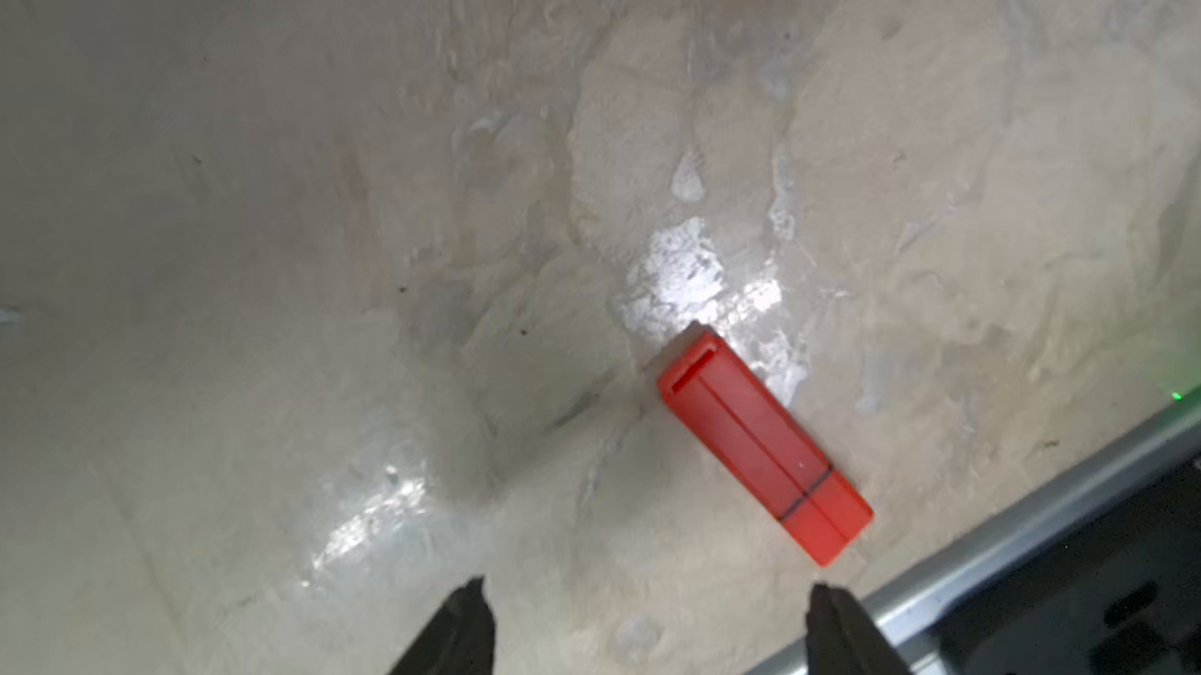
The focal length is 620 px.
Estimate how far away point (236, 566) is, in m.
0.12
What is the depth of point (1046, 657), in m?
0.14
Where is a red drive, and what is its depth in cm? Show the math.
Position in the image: (712, 390)
Endpoints: (680, 358), (852, 538)
Apparent size = √((852 − 680)² + (538 − 358)²) = 249 px
Physical size ≈ 5.4 cm
Depth = focal length × physical size ÷ apparent size = 620 × 5.4 ÷ 249 = 13.4 cm
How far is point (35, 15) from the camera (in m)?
0.10
